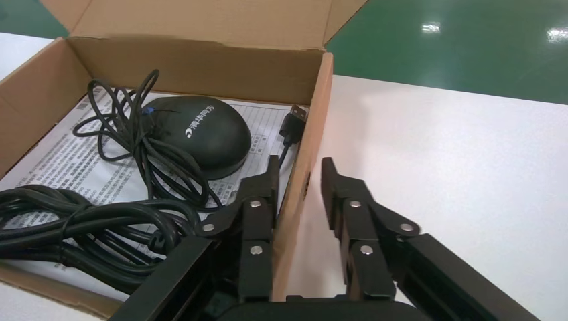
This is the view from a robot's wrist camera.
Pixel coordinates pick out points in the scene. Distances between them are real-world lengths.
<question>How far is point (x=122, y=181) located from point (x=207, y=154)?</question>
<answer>80 mm</answer>
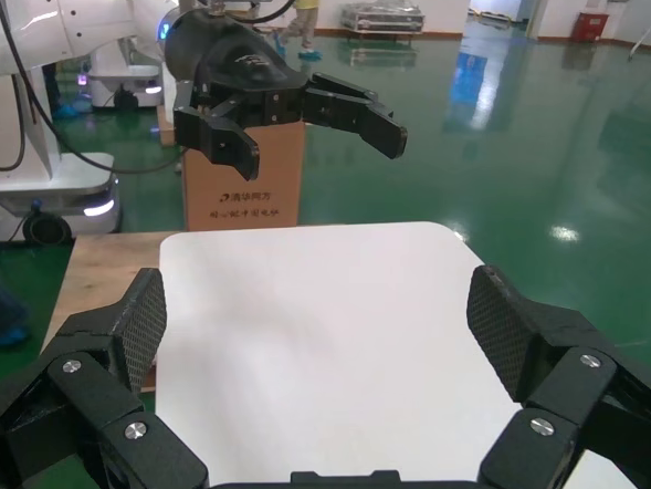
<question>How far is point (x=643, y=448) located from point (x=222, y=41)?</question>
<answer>351 mm</answer>
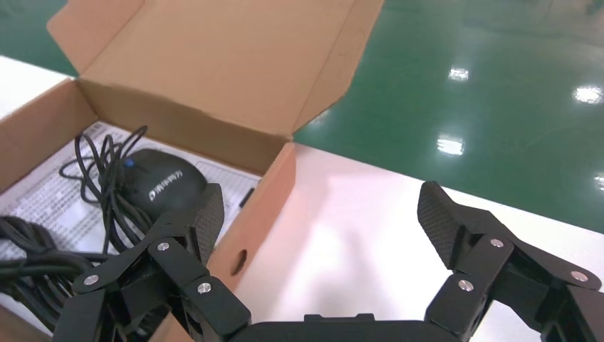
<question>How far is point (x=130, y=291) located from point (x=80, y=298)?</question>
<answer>14 mm</answer>
